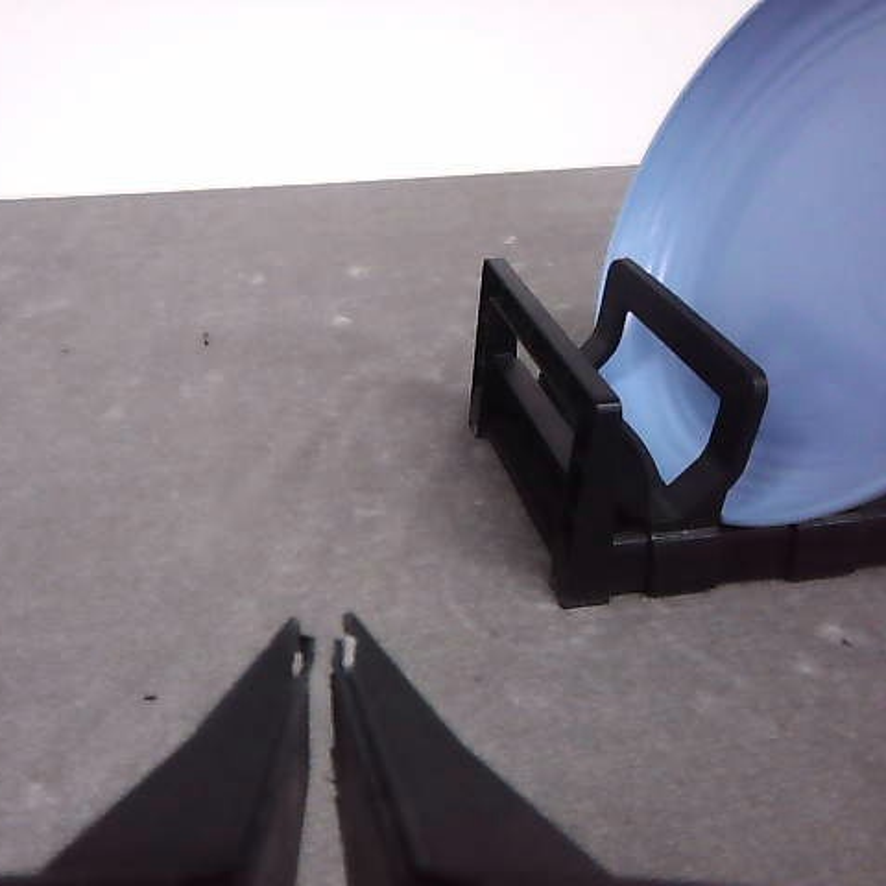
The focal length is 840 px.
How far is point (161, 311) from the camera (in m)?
0.502
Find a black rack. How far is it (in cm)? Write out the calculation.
Pixel: (622, 530)
Edge pixels: (657, 281), (693, 589)
Size in pixels = sqrt((693 - 657)^2 + (589 - 281)^2) = 310 px
Actual size: about 11.2 cm
Depth = focal length * actual size / size in pixels = 840 * 11.2 / 310 = 30.3 cm
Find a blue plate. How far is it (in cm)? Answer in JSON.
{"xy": [754, 211], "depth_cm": 33.2}
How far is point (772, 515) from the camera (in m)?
0.267
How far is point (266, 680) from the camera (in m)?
0.103
